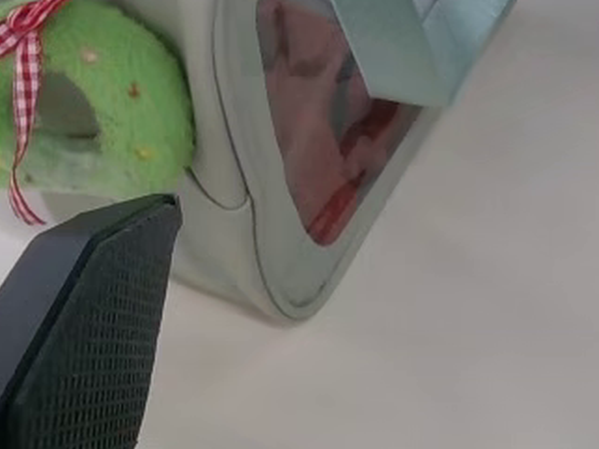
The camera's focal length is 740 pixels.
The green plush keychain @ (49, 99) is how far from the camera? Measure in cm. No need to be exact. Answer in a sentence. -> In camera coordinates, the green plush keychain @ (49, 99) has a depth of 19 cm.
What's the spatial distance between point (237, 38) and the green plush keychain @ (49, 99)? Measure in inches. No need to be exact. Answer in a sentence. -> The green plush keychain @ (49, 99) lies at a distance from point (237, 38) of about 2 in.
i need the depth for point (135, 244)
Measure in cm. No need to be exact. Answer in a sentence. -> Along the camera's viewing axis, point (135, 244) is 9 cm out.
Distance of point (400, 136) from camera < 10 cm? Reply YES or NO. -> NO
